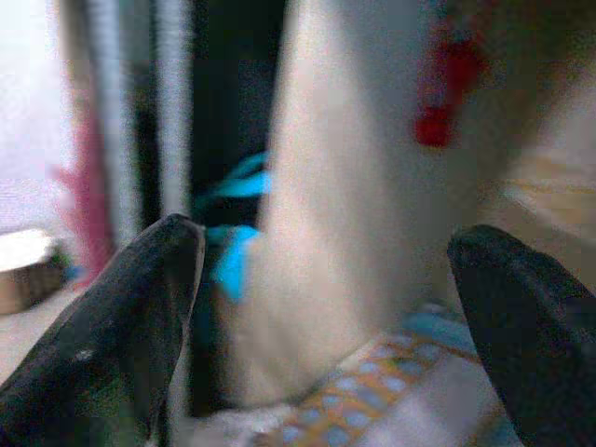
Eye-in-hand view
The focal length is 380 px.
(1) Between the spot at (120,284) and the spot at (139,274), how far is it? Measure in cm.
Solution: 0.4 cm
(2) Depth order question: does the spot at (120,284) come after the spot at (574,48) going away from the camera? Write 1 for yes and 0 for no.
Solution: 0
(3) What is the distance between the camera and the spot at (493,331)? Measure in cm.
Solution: 8.2 cm
